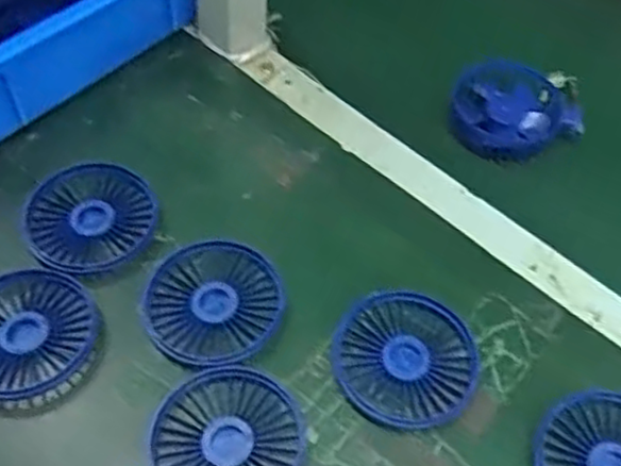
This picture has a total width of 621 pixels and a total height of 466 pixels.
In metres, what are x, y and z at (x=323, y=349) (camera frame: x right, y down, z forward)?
(0.008, 0.074, 0.472)

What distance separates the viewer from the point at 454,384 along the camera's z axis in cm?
45.2

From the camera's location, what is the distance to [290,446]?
1.414 ft

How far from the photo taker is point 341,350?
46.0cm

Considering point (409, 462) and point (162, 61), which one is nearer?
point (409, 462)

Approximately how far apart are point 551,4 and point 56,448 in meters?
0.68

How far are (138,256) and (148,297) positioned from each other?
0.04 meters

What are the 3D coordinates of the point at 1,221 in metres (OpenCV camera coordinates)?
(-0.206, -0.007, 0.501)

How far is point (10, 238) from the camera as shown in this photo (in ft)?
1.61

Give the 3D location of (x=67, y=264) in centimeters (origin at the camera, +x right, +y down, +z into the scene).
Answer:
(-16.1, 2.1, 49.9)

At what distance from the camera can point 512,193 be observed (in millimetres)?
938

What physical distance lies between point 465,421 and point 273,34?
36.1 centimetres

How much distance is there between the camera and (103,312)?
47.7 cm

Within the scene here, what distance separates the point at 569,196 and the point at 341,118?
1.518 feet

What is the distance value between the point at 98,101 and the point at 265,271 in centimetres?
20.8

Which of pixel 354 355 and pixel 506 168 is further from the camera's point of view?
pixel 506 168

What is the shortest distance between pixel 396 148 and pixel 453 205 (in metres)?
0.06

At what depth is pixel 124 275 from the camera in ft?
1.63

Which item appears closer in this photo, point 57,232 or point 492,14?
point 57,232

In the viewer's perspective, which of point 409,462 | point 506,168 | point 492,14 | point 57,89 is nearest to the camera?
point 409,462

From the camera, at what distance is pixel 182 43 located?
0.62 m

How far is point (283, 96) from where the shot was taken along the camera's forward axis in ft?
1.97

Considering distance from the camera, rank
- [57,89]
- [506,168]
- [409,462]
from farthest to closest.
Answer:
[506,168] → [57,89] → [409,462]
